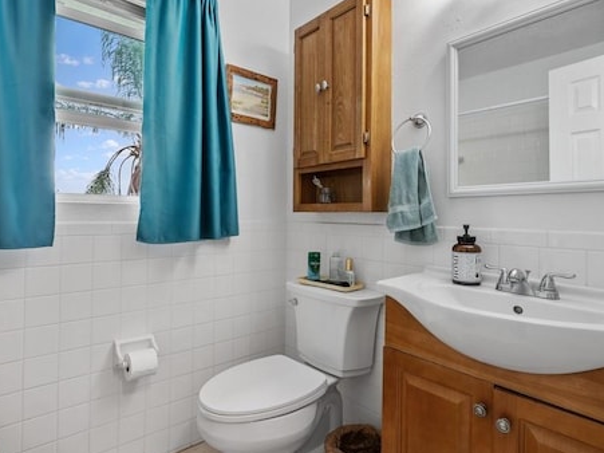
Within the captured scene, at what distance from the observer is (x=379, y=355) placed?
5.35 ft

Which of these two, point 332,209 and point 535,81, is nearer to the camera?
point 535,81

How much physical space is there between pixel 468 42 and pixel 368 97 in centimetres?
37

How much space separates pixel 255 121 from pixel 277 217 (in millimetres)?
525

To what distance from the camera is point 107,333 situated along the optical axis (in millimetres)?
1439

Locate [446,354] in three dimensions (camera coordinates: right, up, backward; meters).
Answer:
(0.40, -0.35, -1.06)

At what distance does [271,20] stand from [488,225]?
4.97 feet

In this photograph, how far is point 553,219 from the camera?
1186mm

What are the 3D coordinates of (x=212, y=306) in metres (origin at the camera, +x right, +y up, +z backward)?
(-0.44, -0.39, -1.77)

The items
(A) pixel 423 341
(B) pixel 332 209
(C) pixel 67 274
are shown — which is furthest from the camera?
(B) pixel 332 209

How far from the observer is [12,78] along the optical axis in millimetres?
1172

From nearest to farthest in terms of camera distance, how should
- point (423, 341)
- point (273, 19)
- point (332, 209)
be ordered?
point (423, 341)
point (332, 209)
point (273, 19)

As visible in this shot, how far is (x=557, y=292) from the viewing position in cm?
113

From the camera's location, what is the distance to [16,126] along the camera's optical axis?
1.18 metres

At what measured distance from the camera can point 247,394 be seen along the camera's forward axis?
4.41 ft

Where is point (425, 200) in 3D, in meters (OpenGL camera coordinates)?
(0.45, 0.09, -1.40)

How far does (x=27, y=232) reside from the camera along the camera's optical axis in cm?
119

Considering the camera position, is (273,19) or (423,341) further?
(273,19)

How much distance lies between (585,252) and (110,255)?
1620mm

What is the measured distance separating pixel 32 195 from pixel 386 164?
1341 millimetres

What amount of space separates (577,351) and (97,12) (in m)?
1.94

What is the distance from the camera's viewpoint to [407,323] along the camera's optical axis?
1.15 meters

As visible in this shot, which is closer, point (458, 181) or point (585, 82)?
point (585, 82)
